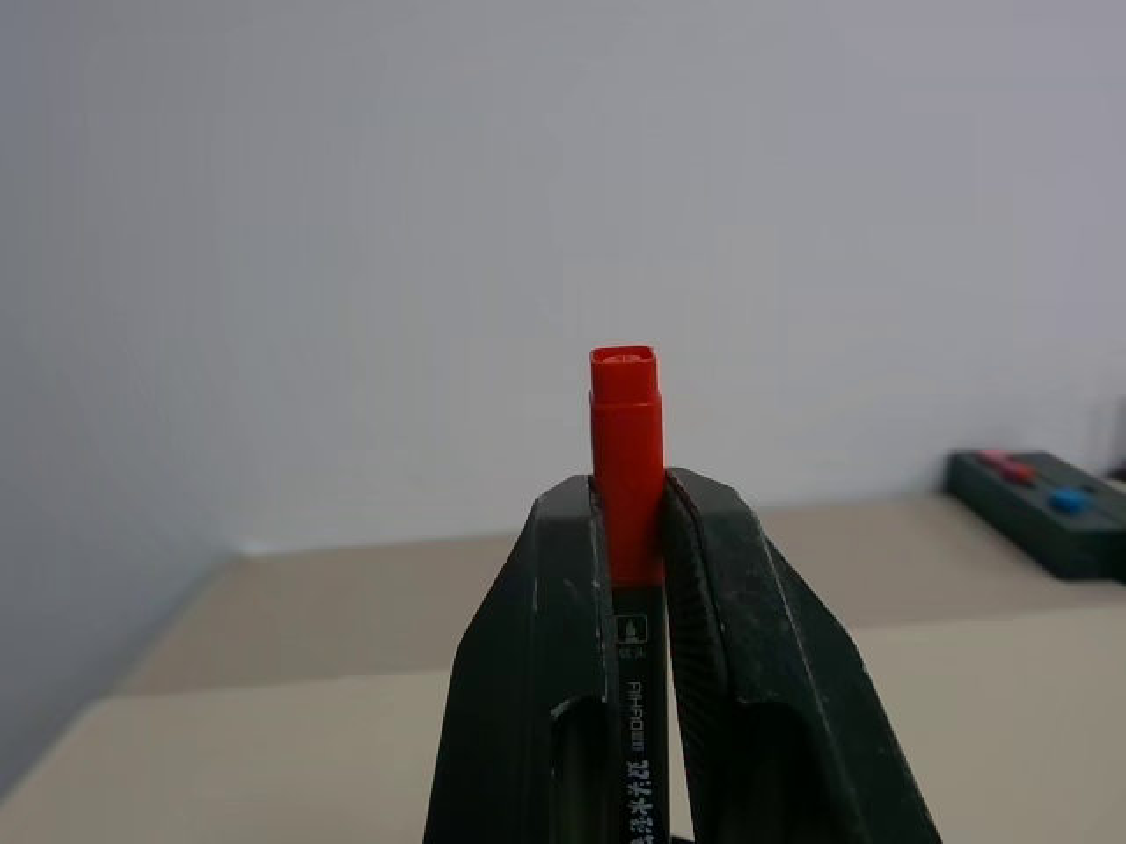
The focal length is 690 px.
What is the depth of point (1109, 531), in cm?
47.1
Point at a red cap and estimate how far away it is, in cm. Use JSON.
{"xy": [627, 419], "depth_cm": 9.3}
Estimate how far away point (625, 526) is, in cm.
9.5
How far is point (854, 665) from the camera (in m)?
0.062
